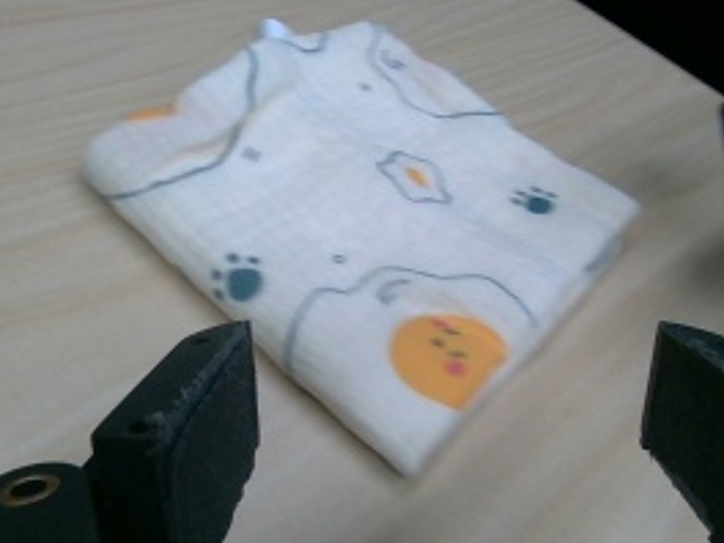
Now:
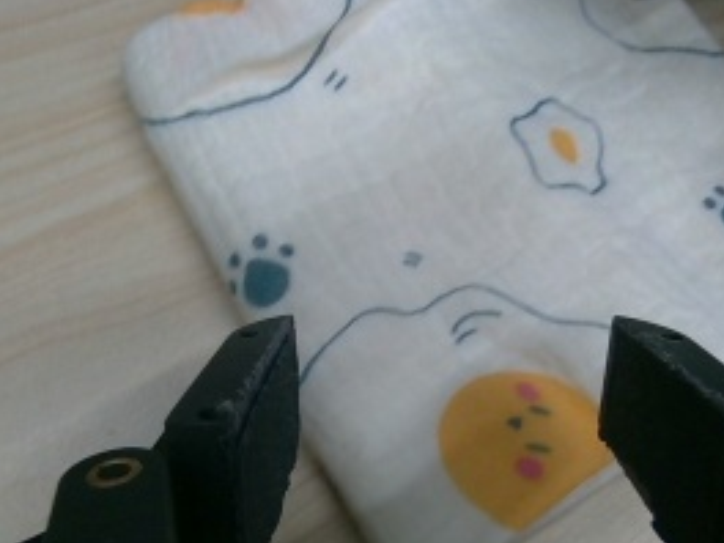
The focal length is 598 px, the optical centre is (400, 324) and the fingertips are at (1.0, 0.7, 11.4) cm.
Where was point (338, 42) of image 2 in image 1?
[248, 129]
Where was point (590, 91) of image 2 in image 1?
[423, 145]
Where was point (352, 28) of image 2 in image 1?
[255, 120]
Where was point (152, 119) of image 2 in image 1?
[122, 193]
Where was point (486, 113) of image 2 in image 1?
[361, 162]
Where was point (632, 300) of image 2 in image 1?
[488, 258]
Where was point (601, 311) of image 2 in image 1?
[472, 267]
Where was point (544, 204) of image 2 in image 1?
[415, 212]
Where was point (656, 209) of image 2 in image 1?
[486, 209]
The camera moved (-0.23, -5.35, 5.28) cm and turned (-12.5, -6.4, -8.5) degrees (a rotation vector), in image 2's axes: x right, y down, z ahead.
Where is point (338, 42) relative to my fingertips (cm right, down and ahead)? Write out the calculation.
Same point in image 1: (248, 129)
Lens distortion: small
With the camera's turn undone = (248, 129) rotated by (12.5, 6.4, 8.5) degrees = (348, -41)
Disparity in y = -41 - 42 = -83 px
Pixels from centre = -41 - 324 = -365 px
Depth = (focal length × move down - pixels from centre × move ahead) / disparity = (598 × (-5.35) - (-365) × 5.28) / (-83) = (-3199.3 - (-1927.2)) / (-83) = -1272.1 / (-83) = 15.3 cm
Right of the camera = (x - centre x) × depth / focal length = (338 - 400) × 15.3 / 598 = -1.6 cm
Down from the camera = (y - centre y) × depth / focal length = (42 - 324) × 15.3 / 598 = -7.2 cm
From the fingertips = (right, down, depth) - fingertips = (-1.6, -7.2, 15.3) - (1.0, 0.7, 11.4) = (-2.6, -7.9, 3.9) cm
Would the fingertips close on that exact spot? no
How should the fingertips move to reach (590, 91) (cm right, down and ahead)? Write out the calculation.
Same point in image 1: (423, 145)
Lens distortion: small
With the camera's turn undone = (423, 145) rotated by (12.5, 6.4, 8.5) degrees = (536, -2)
Disparity in y = -2 - 91 = -93 px
Pixels from centre = -2 - 324 = -326 px
Depth = (focal length × move down - pixels from centre × move ahead) / disparity = (598 × (-5.35) - (-326) × 5.28) / (-93) = (-3199.3 - (-1721.28)) / (-93) = -1478.02 / (-93) = 15.9 cm
Right of the camera = (x - centre x) × depth / focal length = (590 - 400) × 15.9 / 598 = 5.1 cm
Down from the camera = (y - centre y) × depth / focal length = (91 - 324) × 15.9 / 598 = -6.2 cm
From the fingertips = (right, down, depth) - fingertips = (5.1, -6.2, 15.9) - (1.0, 0.7, 11.4) = (4.1, -6.9, 4.5) cm
Would the fingertips close on that exact spot? no
